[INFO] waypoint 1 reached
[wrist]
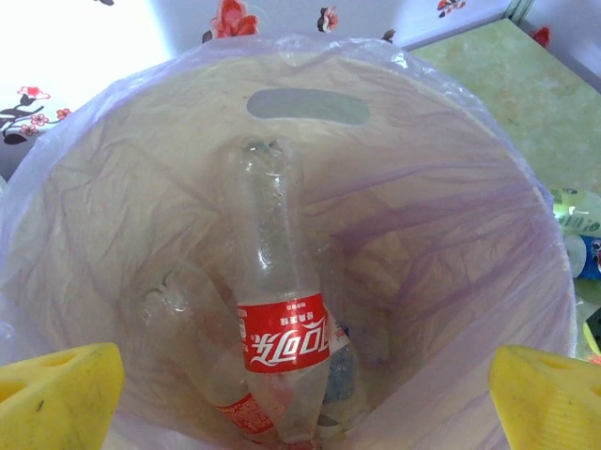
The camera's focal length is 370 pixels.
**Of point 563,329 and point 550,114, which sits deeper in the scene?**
point 550,114

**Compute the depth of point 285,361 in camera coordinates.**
234 millimeters

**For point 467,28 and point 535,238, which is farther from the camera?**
point 467,28

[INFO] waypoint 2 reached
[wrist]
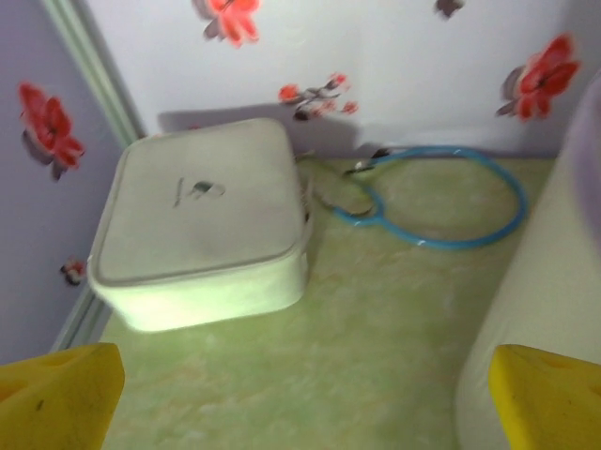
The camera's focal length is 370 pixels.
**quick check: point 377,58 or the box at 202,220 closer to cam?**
the box at 202,220

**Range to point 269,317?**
420 millimeters

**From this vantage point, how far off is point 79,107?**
504 millimeters

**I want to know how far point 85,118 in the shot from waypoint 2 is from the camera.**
517 millimeters

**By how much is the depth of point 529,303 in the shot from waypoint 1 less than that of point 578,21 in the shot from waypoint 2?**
259 millimeters

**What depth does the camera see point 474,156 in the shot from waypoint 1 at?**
219 millimeters

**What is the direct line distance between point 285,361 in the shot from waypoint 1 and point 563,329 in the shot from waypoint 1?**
151 millimeters

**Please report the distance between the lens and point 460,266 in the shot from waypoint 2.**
441 millimeters

